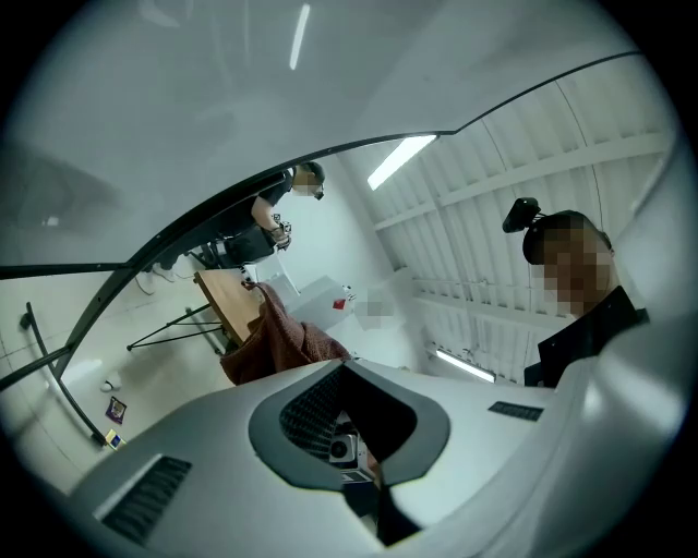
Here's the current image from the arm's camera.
Q1. How far is the spot at pixel (212, 377) from where the picture was taken (cm)?
A1. around 106 centimetres

Q2. Does the spot at pixel (445, 267) fall at a range of less than 100 centimetres from the camera?
A2. no

Q3. Can you tell how far the spot at pixel (319, 213) is from the camera (cm)?
A3. around 256 centimetres

Q4. Looking at this photo, what's the depth of the spot at pixel (369, 288) (cm)?
A4. around 287 centimetres

